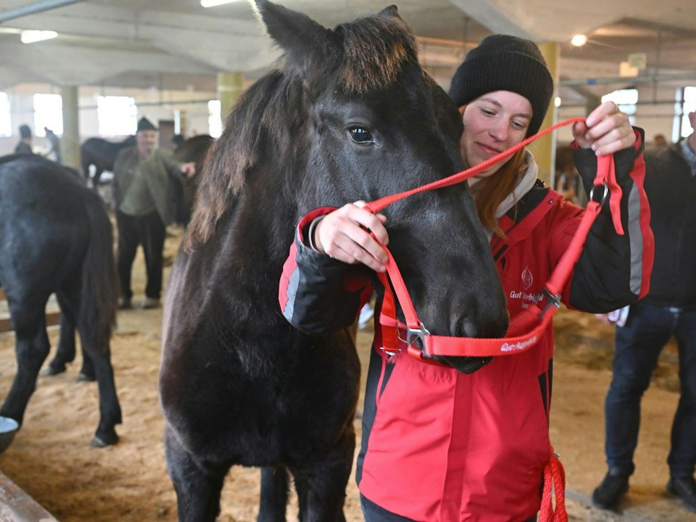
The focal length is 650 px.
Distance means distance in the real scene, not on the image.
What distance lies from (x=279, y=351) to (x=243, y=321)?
110 mm

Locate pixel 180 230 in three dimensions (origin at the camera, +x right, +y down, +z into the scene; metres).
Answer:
(-3.03, -0.54, 11.74)

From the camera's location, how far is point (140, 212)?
22.1ft

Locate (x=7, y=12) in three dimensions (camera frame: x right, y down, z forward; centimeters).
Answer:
(-205, -149, 389)

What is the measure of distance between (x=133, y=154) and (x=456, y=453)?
6.43 metres

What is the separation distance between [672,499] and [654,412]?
1.24 m

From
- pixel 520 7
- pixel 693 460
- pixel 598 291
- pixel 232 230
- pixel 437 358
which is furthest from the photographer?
pixel 520 7

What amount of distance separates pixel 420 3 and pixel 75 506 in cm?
453

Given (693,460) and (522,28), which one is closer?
(693,460)

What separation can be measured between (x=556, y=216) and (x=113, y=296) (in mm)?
2990

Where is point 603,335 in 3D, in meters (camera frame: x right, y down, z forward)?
(2.21, 0.64, 5.60)

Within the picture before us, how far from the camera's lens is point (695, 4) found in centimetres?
562

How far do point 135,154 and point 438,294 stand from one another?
6.51 metres

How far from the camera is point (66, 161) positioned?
35.2 feet

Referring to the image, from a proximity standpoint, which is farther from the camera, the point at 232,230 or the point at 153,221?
the point at 153,221

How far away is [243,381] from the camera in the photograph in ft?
5.07

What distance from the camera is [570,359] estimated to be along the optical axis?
528cm

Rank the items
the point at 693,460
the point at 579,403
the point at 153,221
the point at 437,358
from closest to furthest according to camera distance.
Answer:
the point at 437,358
the point at 693,460
the point at 579,403
the point at 153,221

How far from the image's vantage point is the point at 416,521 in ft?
4.18

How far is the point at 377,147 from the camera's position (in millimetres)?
1096

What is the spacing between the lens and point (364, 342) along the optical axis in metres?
5.71

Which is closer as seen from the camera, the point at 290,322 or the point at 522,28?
the point at 290,322

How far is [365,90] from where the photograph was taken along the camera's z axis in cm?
111
